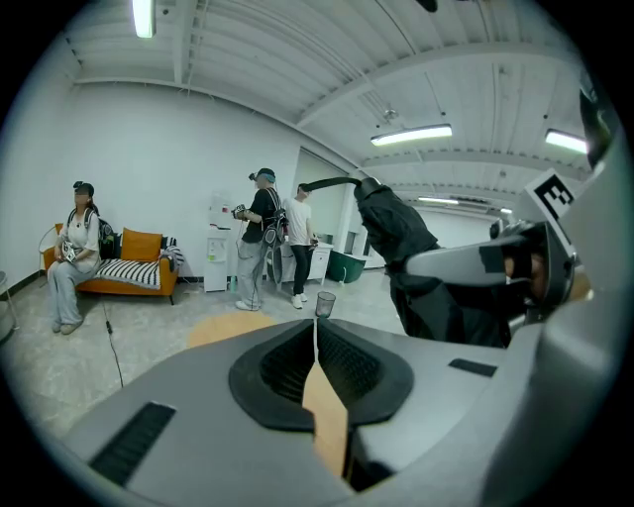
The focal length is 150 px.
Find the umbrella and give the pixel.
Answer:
[401,239]

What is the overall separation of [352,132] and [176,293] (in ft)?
11.938

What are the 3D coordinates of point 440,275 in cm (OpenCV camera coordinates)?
(8.6, 1.7, 8.4)

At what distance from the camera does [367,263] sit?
455.0 cm

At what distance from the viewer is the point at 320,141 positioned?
2.388 m

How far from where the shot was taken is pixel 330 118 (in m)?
1.968

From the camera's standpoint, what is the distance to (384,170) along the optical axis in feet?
11.264

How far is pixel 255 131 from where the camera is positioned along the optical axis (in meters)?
1.830

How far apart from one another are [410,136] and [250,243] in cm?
237.1

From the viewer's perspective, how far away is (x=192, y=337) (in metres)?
0.542

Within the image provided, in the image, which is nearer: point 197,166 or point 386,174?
point 197,166

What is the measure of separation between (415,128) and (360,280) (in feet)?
10.108

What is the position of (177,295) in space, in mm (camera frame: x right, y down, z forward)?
(-1641, 540, 1392)

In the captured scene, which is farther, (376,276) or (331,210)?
(376,276)

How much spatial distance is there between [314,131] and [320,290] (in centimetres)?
284.6

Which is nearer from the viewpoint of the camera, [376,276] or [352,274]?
[352,274]

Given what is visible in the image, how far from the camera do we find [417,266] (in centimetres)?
9.9

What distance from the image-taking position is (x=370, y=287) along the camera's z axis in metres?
3.058
